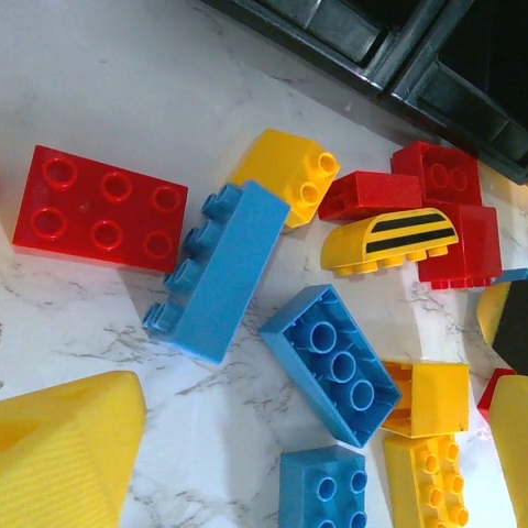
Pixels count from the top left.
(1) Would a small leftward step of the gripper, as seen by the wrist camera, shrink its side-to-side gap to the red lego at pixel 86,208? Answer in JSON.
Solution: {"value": "yes"}
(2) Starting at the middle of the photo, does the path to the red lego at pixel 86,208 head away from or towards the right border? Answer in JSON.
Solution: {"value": "away from"}
